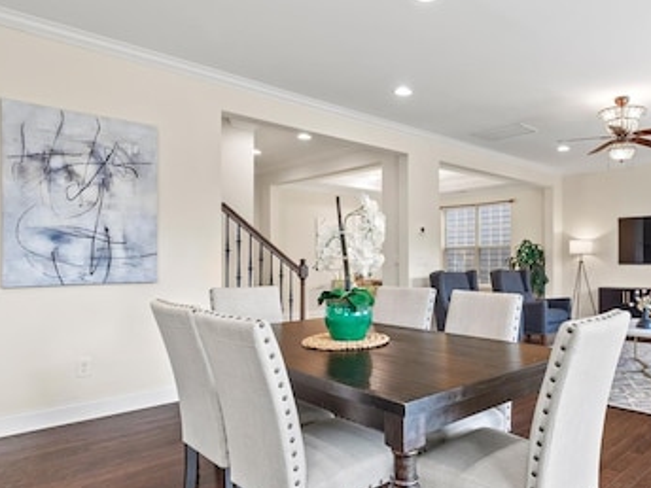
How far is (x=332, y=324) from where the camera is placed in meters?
2.23

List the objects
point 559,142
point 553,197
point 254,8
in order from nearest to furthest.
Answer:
point 254,8 → point 559,142 → point 553,197

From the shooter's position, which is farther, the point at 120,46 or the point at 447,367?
the point at 120,46

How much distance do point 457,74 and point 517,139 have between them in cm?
229

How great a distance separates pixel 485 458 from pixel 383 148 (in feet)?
14.4

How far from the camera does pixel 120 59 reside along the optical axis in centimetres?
398

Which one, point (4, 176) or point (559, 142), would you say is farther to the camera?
point (559, 142)

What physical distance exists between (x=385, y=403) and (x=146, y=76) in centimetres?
348

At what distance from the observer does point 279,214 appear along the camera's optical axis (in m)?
9.06

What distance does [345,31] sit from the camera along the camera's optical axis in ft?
11.2

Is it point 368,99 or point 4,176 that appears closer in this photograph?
point 4,176

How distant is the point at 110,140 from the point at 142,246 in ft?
2.48

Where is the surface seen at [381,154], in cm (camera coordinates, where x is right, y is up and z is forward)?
(73, 108, 609)

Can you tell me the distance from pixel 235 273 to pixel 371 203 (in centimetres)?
344

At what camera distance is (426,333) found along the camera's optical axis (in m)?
2.47

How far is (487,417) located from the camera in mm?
1995

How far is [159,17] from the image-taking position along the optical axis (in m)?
3.48

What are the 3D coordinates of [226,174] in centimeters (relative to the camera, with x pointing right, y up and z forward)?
(-100, 74, 582)

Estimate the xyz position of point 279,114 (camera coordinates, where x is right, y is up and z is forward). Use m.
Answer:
(-0.35, 1.15, 4.71)

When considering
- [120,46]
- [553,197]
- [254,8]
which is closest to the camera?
[254,8]

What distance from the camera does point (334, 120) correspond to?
5070 mm

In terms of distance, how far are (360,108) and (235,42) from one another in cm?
164

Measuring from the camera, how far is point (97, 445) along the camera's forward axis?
10.7 feet
